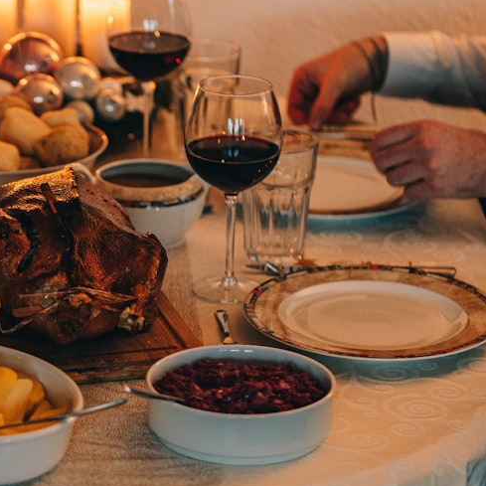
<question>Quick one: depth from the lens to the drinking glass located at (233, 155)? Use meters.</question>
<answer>1.82 m</answer>
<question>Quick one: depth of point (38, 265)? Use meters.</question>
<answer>1.68 m</answer>
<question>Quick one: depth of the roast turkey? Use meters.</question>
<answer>1.68 m</answer>
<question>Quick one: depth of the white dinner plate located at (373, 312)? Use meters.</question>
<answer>1.83 m</answer>
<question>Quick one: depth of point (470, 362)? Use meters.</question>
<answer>1.72 m</answer>
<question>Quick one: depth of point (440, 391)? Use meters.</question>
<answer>1.66 m</answer>
